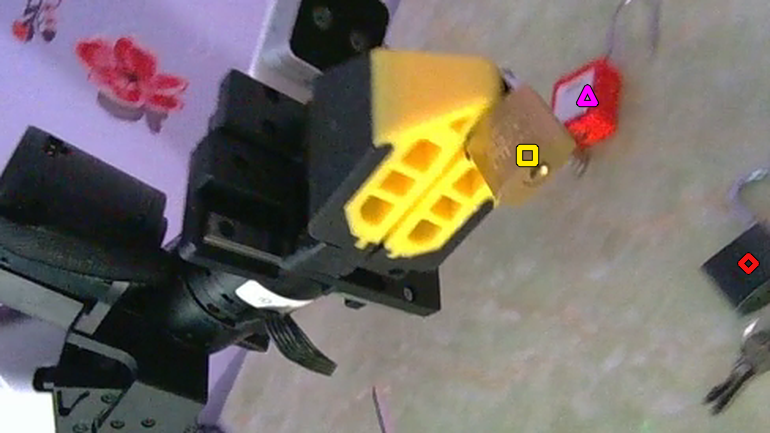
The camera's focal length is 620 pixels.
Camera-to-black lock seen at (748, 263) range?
250 mm
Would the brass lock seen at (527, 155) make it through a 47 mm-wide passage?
Yep
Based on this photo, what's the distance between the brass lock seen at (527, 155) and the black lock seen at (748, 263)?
146 mm
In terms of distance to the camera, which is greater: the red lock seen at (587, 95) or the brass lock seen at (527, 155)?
The red lock
